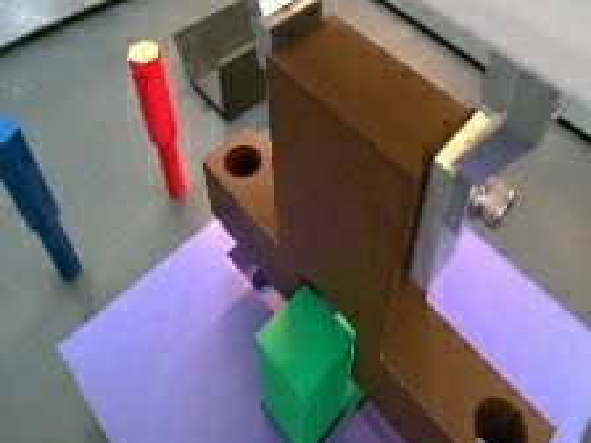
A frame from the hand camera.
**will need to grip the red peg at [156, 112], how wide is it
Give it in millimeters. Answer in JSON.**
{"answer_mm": 20}

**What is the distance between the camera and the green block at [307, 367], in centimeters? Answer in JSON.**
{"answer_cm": 16.9}

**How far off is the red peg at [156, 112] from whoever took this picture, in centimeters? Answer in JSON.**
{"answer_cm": 30.1}

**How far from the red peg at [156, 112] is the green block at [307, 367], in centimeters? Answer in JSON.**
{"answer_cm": 21.2}

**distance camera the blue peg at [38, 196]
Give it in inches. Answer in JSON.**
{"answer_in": 10.3}

